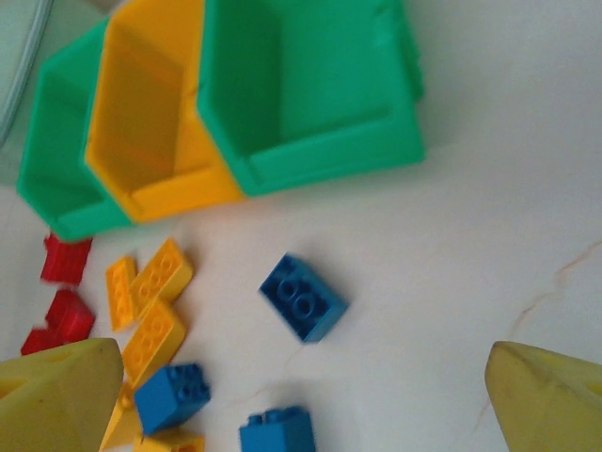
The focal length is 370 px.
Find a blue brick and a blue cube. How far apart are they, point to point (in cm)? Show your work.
Blue brick: pixel (310, 306), depth ≈ 22.5 cm
Blue cube: pixel (277, 430), depth ≈ 20.3 cm
Gap across the image ≈ 6.7 cm
Depth gap = 22.5 - 20.3 = 2.2 cm
Distance = √(gap across the image² + depth gap²) = √(6.7² + 2.2²) = 7.1 cm
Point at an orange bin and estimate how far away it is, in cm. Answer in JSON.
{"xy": [153, 154], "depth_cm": 32.7}
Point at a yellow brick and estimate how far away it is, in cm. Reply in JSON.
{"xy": [157, 338], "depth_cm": 28.9}
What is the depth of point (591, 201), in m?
0.18
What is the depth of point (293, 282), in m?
0.23
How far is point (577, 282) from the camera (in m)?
0.17
